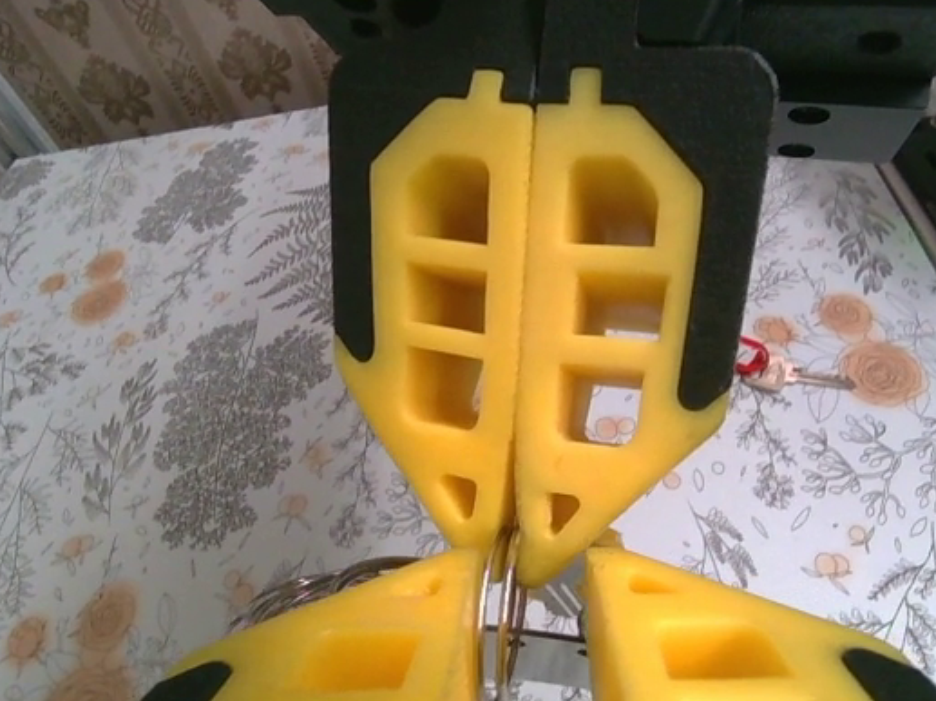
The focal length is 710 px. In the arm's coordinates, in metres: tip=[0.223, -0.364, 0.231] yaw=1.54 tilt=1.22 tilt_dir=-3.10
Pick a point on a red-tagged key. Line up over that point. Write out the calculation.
Red-tagged key: at (757, 364)
Going straight down, the gripper lands at: (535, 579)
Offset right in the image ≈ 0.080 m
Offset up in the image ≈ 0.193 m
Image right, in the arm's axes = (cos(yaw), sin(yaw)) = (cos(1.54), sin(1.54)) = (0.031, 1.000)
Image up, in the arm's axes = (-sin(yaw), cos(yaw)) = (-1.000, 0.031)
Move = offset right × image right + offset up × image up = 0.080 × (0.031, 1.000) + 0.193 × (-1.000, 0.031) = (-0.191, 0.086) m
Target = tip + move = (0.223, -0.364) + (-0.191, 0.086) = (0.032, -0.278) m
Distance to move = √((-0.191)² + 0.086²) = 0.209 m
Lined up before moving (within 0.02 m)? 0.209 ≥ 0.02, so no
